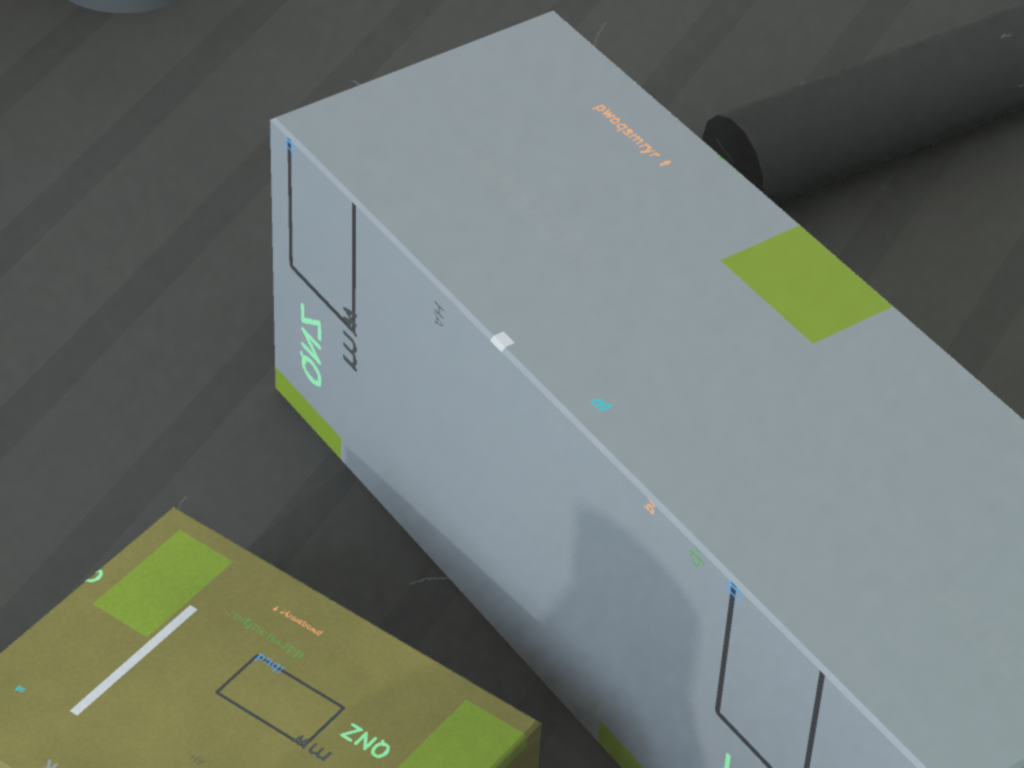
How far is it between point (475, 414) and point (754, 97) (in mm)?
193

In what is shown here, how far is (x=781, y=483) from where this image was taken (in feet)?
1.76

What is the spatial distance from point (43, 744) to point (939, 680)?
164 mm

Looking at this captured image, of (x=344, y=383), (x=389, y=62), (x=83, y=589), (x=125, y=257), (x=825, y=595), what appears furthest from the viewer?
(x=389, y=62)

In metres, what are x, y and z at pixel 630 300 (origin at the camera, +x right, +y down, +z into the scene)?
(0.023, -0.016, 0.570)

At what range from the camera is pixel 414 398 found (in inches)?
23.59

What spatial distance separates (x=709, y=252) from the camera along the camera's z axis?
581 mm

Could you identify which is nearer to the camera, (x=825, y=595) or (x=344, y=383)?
(x=825, y=595)

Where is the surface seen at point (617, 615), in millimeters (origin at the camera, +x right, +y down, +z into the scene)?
(20, 43, 560)

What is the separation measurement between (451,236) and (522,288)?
2.0cm

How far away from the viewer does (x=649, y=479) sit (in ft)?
1.75

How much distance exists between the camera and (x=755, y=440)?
54.3cm

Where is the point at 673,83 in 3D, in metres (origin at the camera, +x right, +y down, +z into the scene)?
(0.040, -0.075, 0.745)

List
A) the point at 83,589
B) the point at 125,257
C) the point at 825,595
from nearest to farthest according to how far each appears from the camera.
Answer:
the point at 825,595 → the point at 83,589 → the point at 125,257

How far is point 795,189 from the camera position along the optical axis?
0.70 metres

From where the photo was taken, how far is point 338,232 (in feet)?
1.97

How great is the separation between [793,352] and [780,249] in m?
0.03

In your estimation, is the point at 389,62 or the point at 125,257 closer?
the point at 125,257

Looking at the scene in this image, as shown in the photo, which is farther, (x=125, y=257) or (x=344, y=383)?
(x=125, y=257)

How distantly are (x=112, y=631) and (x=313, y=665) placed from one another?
0.04 meters

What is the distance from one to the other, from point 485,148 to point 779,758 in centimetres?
14.5

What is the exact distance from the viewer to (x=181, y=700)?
1.820 ft

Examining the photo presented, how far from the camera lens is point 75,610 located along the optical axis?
1.871 feet
